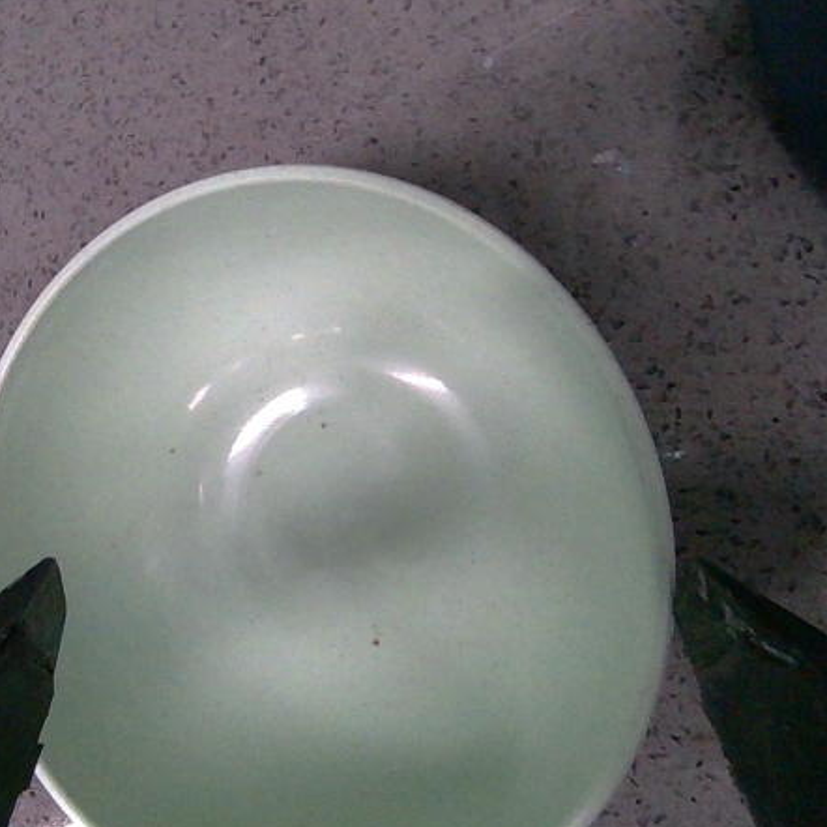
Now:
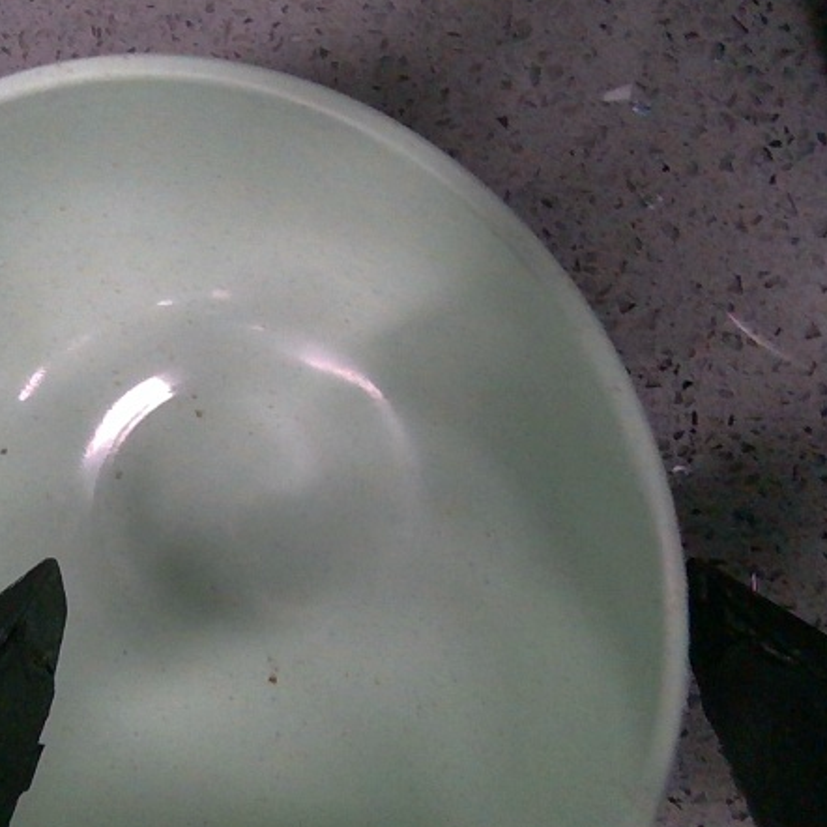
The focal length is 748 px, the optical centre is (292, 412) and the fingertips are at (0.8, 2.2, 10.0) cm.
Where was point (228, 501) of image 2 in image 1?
[344, 494]
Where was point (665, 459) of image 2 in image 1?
[656, 446]
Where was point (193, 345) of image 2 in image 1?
[320, 369]
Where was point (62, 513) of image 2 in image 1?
[215, 501]
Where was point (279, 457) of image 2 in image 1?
[385, 458]
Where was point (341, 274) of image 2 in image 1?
[419, 308]
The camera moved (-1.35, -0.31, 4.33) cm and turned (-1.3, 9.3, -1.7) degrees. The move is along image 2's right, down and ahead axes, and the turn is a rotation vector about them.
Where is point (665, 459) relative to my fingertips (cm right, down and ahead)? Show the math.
In image 1: (656, 446)
Lens distortion: small
Without the rotation = (656, 446) rotated by (1.3, -9.3, 1.7) degrees = (515, 436)
Parallax in x = 515 - 665 = -150 px
Pixels from centre = 515 - 292 = 223 px
Depth = (focal length × move right - pixels from centre × move ahead) / parallax = (748 × (-1.35) - 223 × 4.33) / (-150) = (-1009.8 - 965.59) / (-150) = -1975.39 / (-150) = 13.2 cm
Right of the camera = (x - centre x) × depth / focal length = (665 - 292) × 13.2 / 748 = 6.6 cm
Down from the camera = (y - centre y) × depth / focal length = (459 - 412) × 13.2 / 748 = 0.8 cm
Offset = (right, down, depth) - fingertips = (6.6, 0.8, 13.2) - (0.8, 2.2, 10.0) = (5.8, -1.4, 3.2) cm
Between the fingers? no
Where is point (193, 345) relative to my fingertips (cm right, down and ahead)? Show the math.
In image 1: (320, 369)
Lens distortion: small
Without the rotation = (320, 369) rotated by (1.3, -9.3, 1.7) degrees = (200, 351)
Parallax in x = 200 - 193 = 7 px, too small to triangulate
Depth by eye ≈ 13.6 cm
Right of the camera = (x - centre x) × depth / focal length = (193 - 292) × 13.6 / 748 = -1.8 cm
Down from the camera = (y - centre y) × depth / focal length = (345 - 412) × 13.6 / 748 = -1.2 cm
Offset = (right, down, depth) - fingertips = (-1.8, -1.2, 13.6) - (0.8, 2.2, 10.0) = (-2.6, -3.4, 3.6) cm
Between the fingers? no
